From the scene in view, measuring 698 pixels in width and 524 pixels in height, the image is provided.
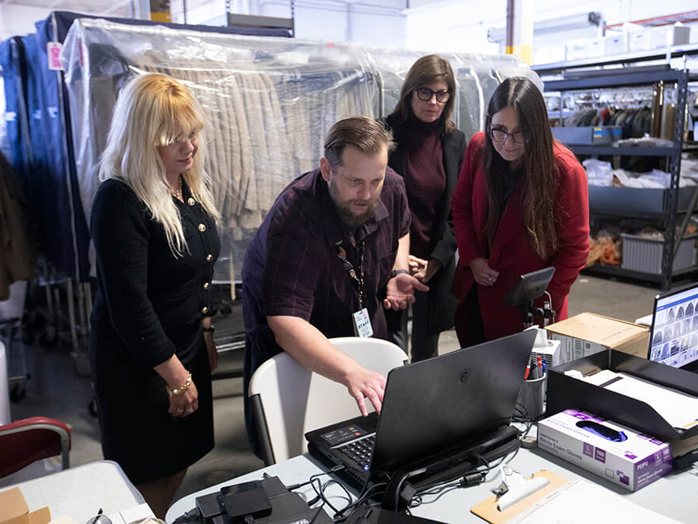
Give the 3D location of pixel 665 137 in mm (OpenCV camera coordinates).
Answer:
(2714, -1070, 5081)

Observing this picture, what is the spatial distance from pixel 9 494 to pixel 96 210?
0.70 meters

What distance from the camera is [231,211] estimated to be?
3.12 m

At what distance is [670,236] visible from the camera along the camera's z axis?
488 centimetres

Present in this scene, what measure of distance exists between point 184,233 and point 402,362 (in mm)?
692

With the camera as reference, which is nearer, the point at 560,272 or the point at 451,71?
the point at 560,272

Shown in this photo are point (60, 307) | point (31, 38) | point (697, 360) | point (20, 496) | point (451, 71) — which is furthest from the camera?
point (60, 307)

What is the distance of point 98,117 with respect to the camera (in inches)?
105

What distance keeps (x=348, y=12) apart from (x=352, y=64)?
371 inches

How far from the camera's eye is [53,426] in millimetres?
1409

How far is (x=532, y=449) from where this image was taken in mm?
1280

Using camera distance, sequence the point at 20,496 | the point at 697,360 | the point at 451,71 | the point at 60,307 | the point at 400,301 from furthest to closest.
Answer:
the point at 60,307, the point at 451,71, the point at 400,301, the point at 697,360, the point at 20,496

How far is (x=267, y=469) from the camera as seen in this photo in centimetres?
125

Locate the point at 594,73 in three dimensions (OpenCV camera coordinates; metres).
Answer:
(2.20, -1.68, 5.30)

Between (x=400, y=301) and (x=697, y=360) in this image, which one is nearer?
(x=697, y=360)

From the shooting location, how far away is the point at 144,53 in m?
2.77

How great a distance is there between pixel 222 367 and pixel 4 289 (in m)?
1.29

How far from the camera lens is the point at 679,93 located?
15.2 feet

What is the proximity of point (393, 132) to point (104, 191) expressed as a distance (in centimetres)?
142

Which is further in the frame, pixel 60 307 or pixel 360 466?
pixel 60 307

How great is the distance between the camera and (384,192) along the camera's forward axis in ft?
6.04

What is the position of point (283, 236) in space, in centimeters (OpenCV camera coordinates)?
(-17, -7, 157)

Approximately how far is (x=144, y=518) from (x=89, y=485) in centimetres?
29
